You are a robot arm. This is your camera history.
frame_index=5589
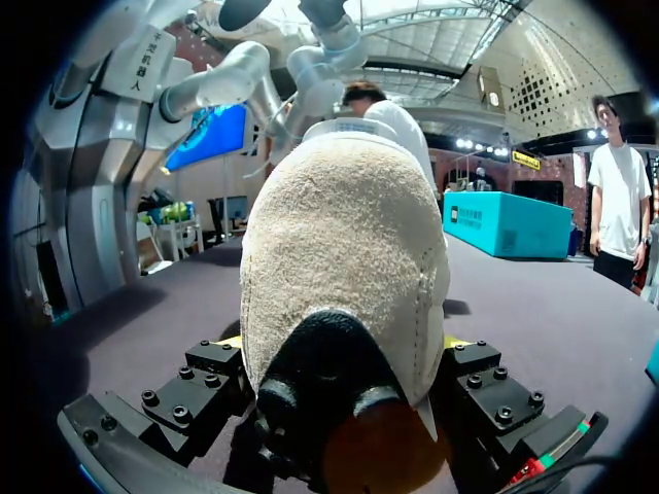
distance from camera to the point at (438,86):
14 ft.
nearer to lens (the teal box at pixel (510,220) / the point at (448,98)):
The teal box at pixel (510,220).
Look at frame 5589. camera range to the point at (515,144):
13 ft.
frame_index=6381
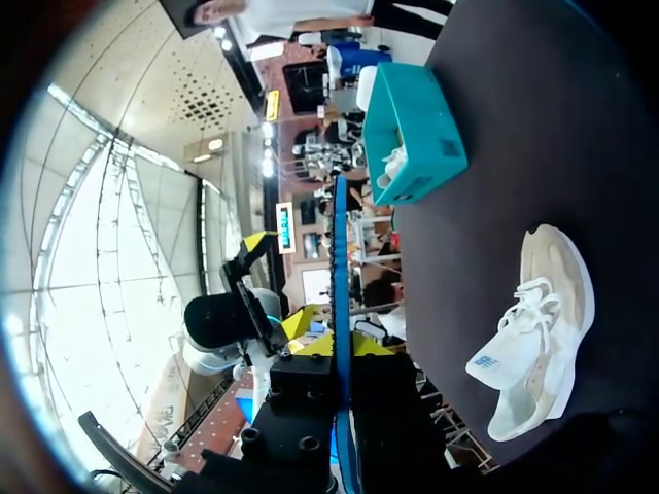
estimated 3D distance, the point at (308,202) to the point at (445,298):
20 ft.
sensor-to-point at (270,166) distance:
20 ft.
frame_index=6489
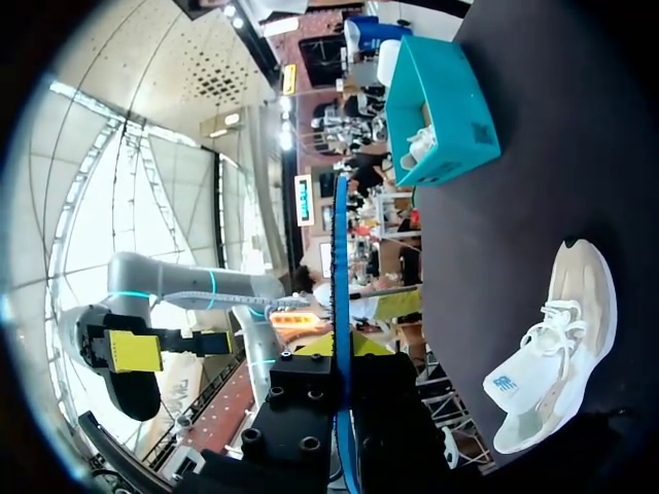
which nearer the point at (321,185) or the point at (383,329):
The point at (383,329).
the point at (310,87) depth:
15 ft.
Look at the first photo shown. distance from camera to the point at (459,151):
18 ft.
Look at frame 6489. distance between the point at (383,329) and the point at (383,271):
8 ft.
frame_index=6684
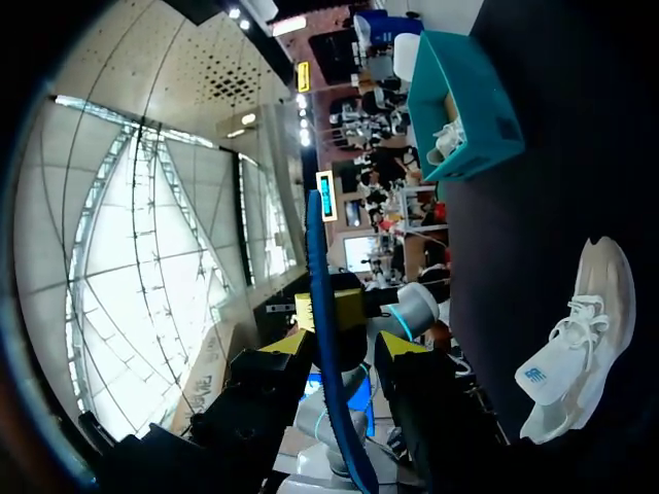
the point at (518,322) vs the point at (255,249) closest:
The point at (518,322).
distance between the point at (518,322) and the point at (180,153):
20 ft.
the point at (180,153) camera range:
12 ft.
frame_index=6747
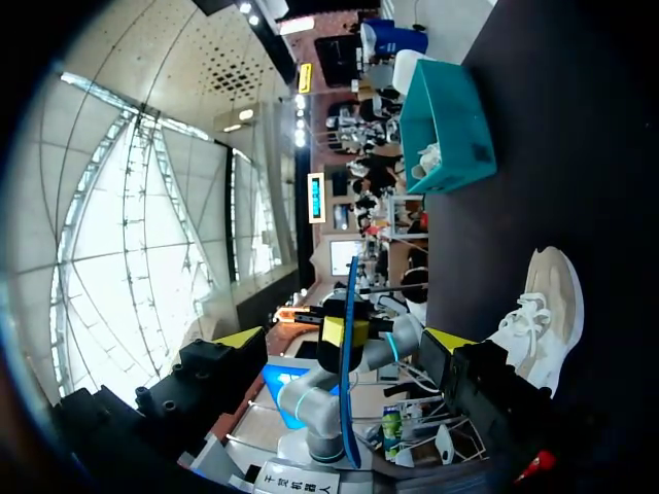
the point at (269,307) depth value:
20 ft.
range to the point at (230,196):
17 ft.
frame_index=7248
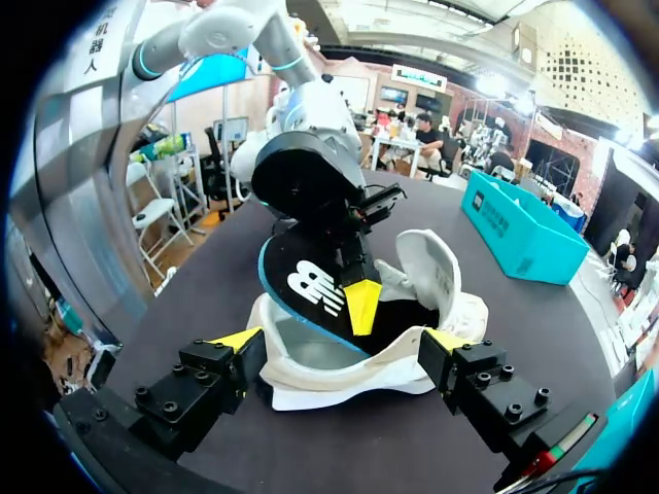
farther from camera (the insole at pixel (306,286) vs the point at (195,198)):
The point at (195,198).
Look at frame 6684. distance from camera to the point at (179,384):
9 ft.
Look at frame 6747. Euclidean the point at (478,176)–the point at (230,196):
20 ft.
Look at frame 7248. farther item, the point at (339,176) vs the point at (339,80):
The point at (339,80).
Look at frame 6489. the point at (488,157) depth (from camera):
1 ft.
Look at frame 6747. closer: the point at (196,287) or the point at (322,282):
The point at (196,287).
